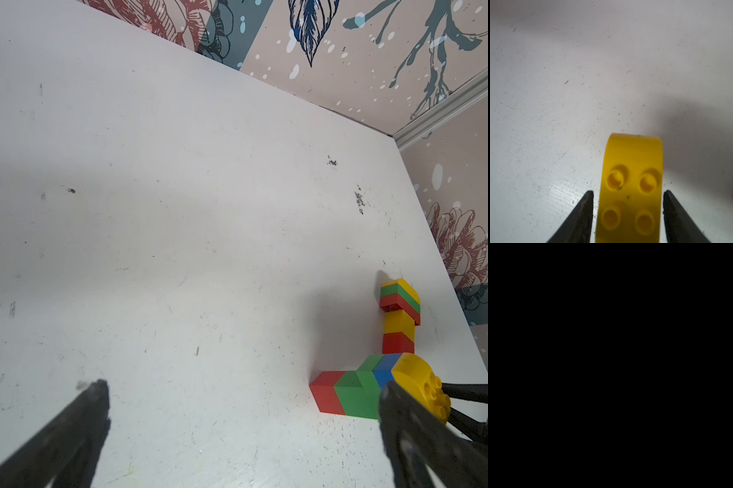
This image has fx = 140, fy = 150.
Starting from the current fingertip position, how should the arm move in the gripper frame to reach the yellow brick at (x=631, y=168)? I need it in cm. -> Right 0.1 centimeters, then up 3.5 centimeters, then back 0.9 centimeters.
